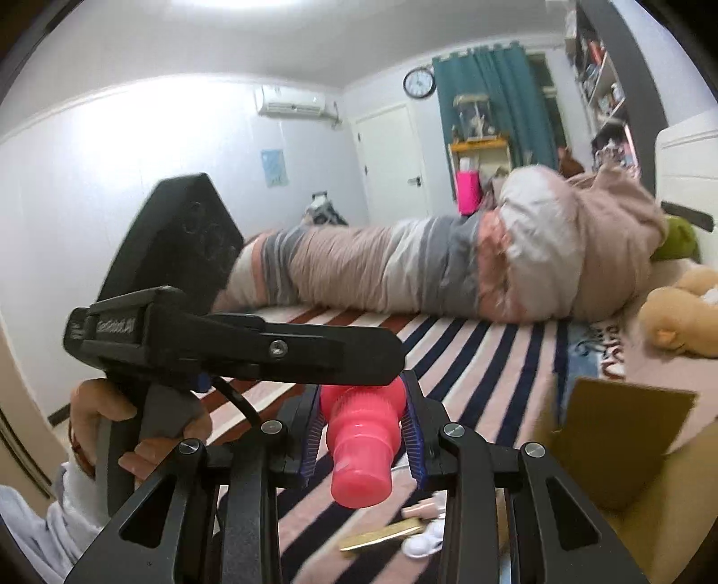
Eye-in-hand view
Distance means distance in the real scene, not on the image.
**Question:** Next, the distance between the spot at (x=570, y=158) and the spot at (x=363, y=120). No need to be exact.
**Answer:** 251 cm

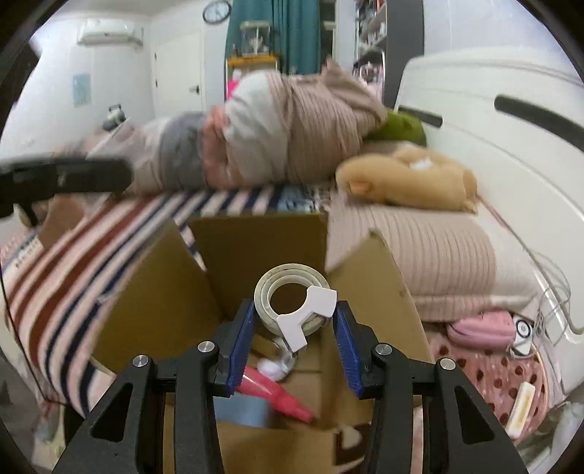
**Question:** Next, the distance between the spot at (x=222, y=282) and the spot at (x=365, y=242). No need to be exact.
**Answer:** 16 cm

